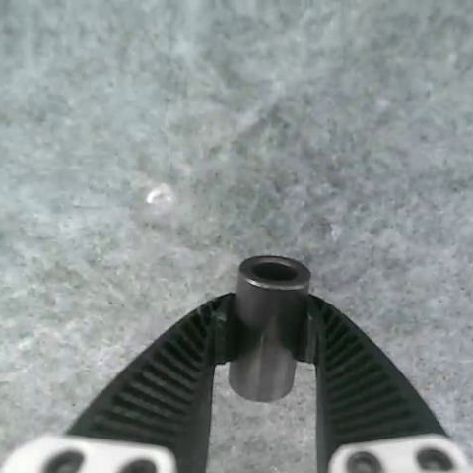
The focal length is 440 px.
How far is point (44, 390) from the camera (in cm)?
14.3
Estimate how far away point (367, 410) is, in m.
0.087
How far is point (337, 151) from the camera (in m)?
0.119
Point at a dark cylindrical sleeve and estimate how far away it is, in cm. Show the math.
Pixel: (268, 336)
Endpoints: (265, 401), (277, 256)
Size in the image = √((277 − 265)² + (401 − 256)²) = 145 px
True size ≈ 3.9 cm
Distance = focal length × true size ÷ size in the image = 440 × 3.9 ÷ 145 = 11.8 cm
